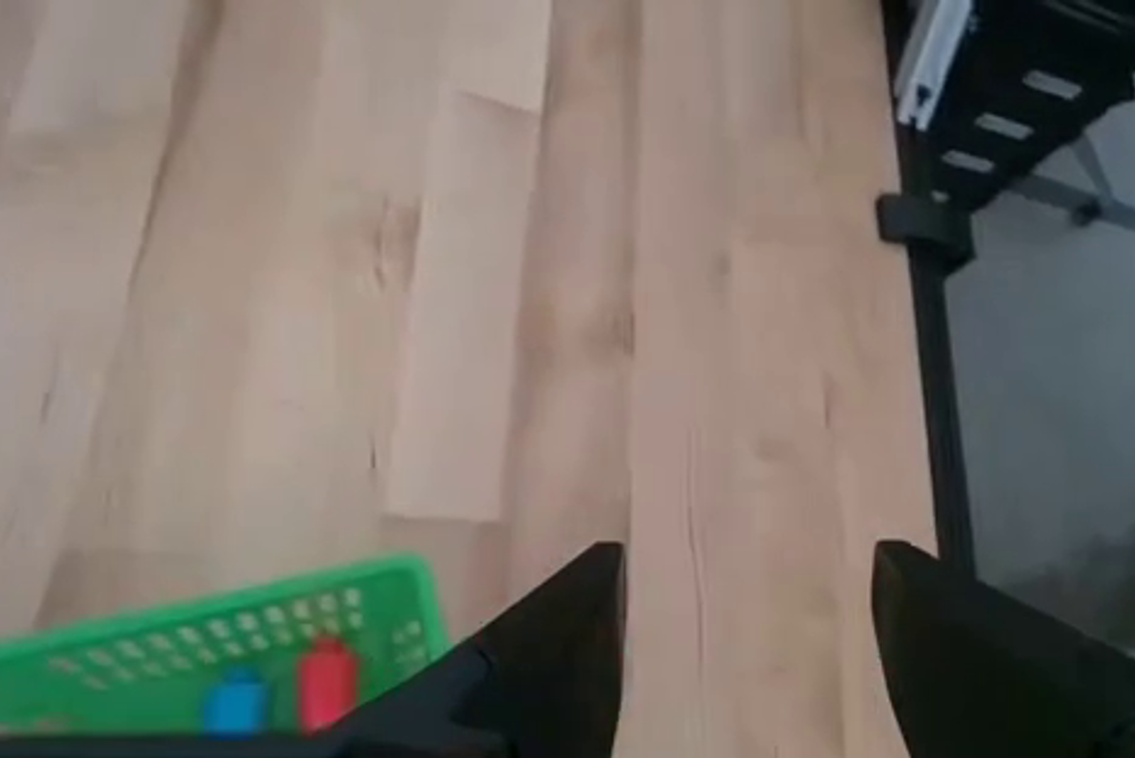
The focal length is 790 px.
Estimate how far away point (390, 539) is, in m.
0.281
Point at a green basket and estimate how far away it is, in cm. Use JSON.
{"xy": [118, 673], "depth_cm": 22.1}
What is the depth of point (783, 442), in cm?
35.5
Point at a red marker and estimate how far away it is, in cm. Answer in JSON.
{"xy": [327, 669], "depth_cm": 24.5}
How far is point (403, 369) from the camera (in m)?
0.300
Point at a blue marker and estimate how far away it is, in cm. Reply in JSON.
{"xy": [235, 703], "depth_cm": 23.5}
